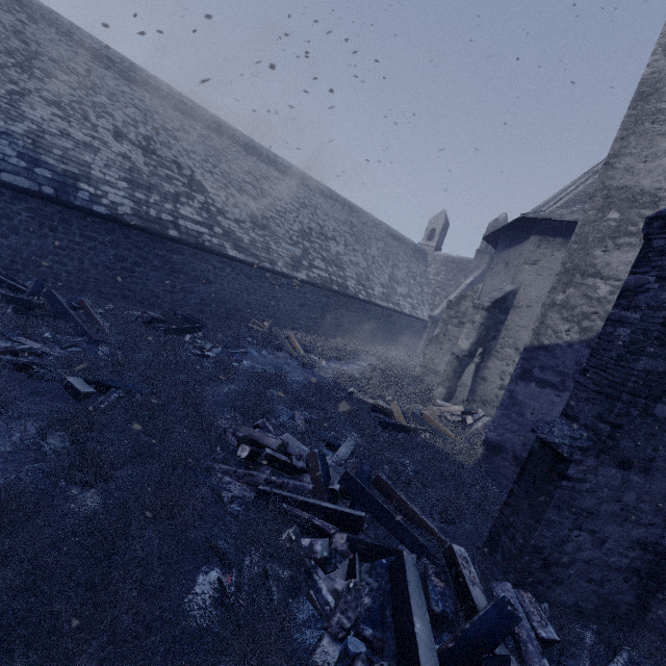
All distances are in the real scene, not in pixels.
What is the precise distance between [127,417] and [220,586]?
8.63 feet

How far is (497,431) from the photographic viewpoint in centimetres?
742

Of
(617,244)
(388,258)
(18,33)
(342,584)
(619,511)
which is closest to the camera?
(342,584)

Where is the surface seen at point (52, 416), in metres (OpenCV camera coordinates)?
(-3.59, 1.07, 4.26)

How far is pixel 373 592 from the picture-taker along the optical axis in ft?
11.5

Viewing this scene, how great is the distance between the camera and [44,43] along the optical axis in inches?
440

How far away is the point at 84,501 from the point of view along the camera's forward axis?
3.49m

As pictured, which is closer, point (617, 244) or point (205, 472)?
point (205, 472)

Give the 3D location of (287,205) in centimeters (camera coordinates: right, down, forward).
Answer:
(-239, -673, 1758)

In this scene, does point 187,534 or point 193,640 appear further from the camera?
point 187,534

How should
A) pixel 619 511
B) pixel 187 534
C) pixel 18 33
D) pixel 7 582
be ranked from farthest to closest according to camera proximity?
pixel 18 33, pixel 619 511, pixel 187 534, pixel 7 582

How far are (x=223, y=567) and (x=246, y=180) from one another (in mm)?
16205

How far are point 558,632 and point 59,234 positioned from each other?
13.0 m

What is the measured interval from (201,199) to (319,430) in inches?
414

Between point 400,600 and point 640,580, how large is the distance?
10.2 feet

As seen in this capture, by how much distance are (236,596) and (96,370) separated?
504cm

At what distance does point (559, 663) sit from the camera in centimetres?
346

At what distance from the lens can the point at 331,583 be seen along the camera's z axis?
11.3 feet

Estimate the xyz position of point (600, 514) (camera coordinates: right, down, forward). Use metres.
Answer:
(3.04, 2.06, 3.78)

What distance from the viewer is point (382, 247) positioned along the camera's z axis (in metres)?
24.2

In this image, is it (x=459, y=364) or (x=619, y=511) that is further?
(x=459, y=364)

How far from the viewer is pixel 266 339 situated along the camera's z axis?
40.1ft

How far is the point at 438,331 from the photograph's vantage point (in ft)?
50.0
